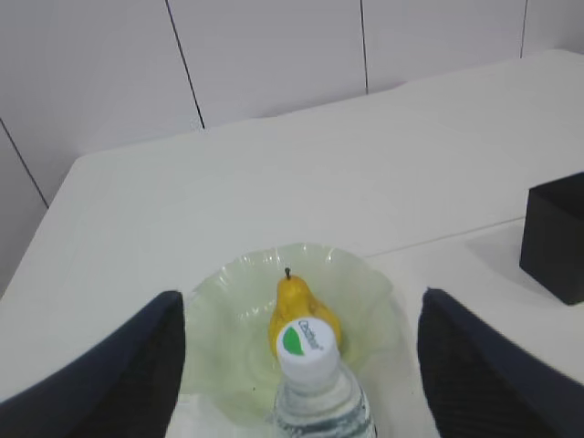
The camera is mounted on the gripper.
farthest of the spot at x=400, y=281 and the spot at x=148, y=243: The spot at x=148, y=243
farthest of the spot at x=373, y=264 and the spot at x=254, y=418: The spot at x=373, y=264
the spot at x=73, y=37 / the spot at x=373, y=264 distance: 75cm
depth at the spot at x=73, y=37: 89cm
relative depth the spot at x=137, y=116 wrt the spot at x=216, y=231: 33cm
